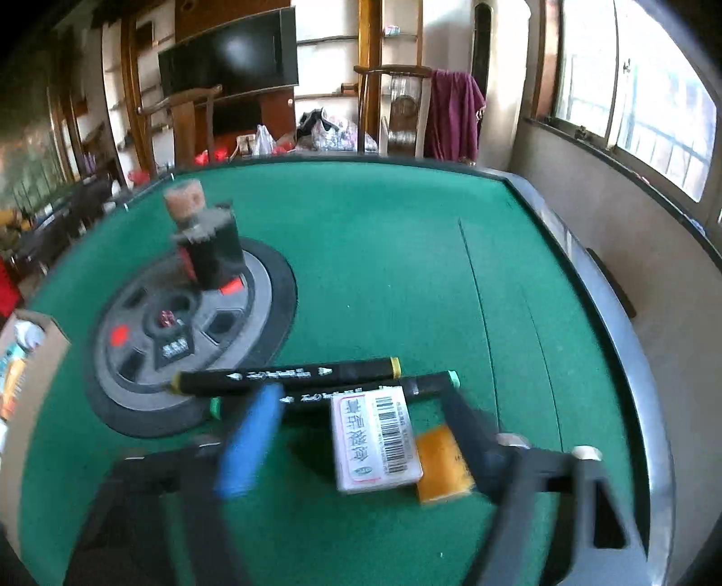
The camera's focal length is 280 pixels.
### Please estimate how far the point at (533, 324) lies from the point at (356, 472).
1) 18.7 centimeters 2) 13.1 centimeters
1

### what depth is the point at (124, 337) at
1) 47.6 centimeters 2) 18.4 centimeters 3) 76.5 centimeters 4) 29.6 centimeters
2

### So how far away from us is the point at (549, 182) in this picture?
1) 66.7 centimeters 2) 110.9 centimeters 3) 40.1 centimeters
2

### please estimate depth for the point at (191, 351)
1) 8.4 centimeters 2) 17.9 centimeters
2

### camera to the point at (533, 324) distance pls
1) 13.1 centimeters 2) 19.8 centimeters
2

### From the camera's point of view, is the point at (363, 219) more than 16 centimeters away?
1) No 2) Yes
2

